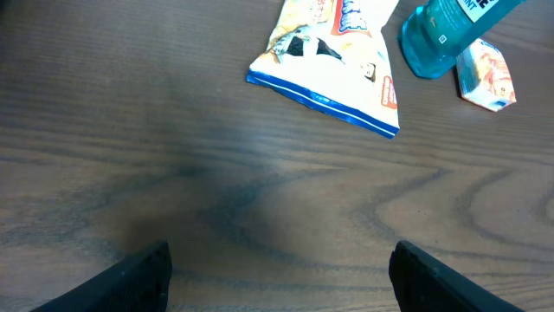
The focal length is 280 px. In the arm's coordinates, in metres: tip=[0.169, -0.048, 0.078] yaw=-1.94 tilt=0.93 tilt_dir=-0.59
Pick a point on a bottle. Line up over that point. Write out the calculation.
Bottle: at (447, 22)
Where the gripper would land: (235, 271)
Error right in the image ≈ 0.172 m
Error up in the image ≈ 0.213 m
Image right, in the arm's axes = (cos(yaw), sin(yaw)) = (cos(-1.94), sin(-1.94)) = (-0.361, -0.933)
Image up, in the arm's axes = (-sin(yaw), cos(yaw)) = (0.933, -0.361)
Move = error right * image right + error up * image up = 0.172 * (-0.361, -0.933) + 0.213 * (0.933, -0.361) = (0.137, -0.237) m
New position = tip + move = (0.169, -0.048) + (0.137, -0.237) = (0.306, -0.285) m
Length of the move = sqrt(0.137^2 + (-0.237)^2) = 0.274 m
Lined up already (within 0.02 m)? 0.274 >= 0.02, so no
